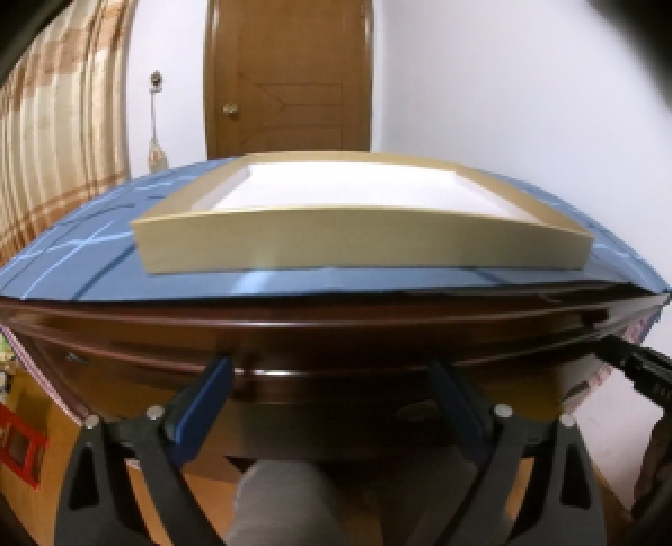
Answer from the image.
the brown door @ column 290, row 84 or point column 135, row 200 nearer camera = point column 135, row 200
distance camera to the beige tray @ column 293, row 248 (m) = 0.11
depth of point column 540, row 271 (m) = 0.12
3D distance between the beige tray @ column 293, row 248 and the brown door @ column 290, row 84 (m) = 1.36
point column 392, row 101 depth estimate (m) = 1.06
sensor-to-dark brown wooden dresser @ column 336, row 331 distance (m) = 0.10
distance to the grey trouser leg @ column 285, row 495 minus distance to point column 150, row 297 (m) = 0.13
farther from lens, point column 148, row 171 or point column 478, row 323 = point column 148, row 171
